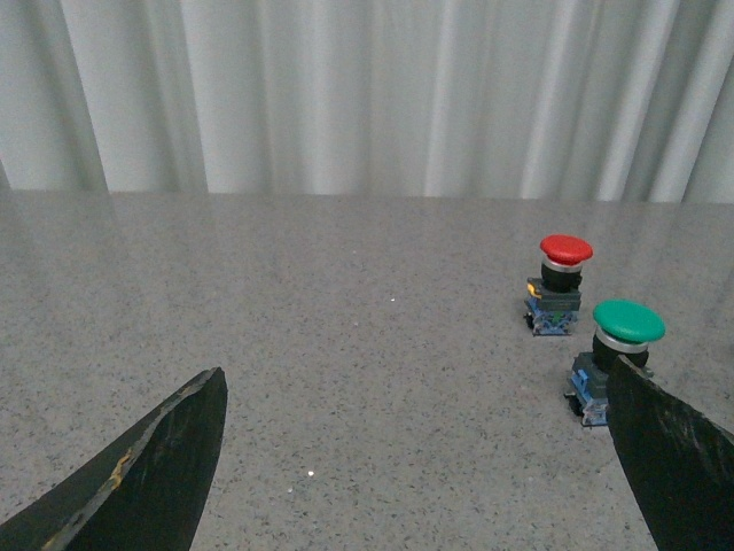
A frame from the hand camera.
**Question:** Of the surface at x=325, y=439 and the surface at x=440, y=24, which one is farther from the camera?
**Answer:** surface at x=440, y=24

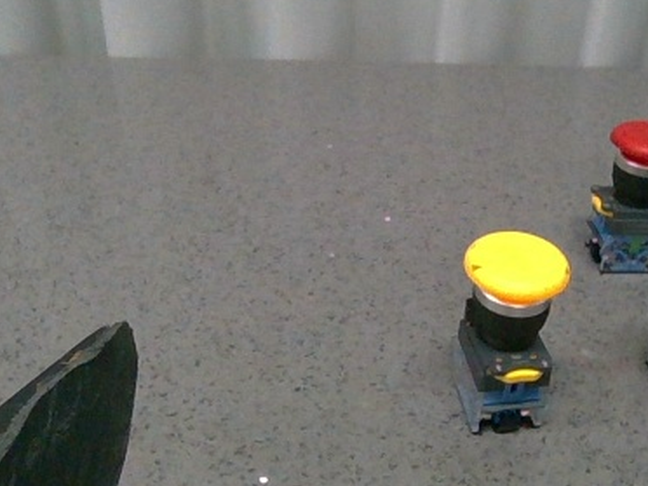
**Question:** Of the surface at x=441, y=28 and the surface at x=375, y=406, which one is farther from the camera?
**Answer:** surface at x=441, y=28

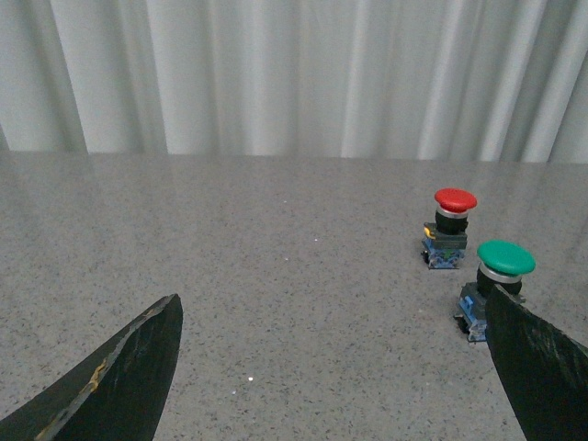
**Question:** Of the surface at x=345, y=217 and the surface at x=246, y=58, which one is farther from the camera?
**Answer:** surface at x=246, y=58

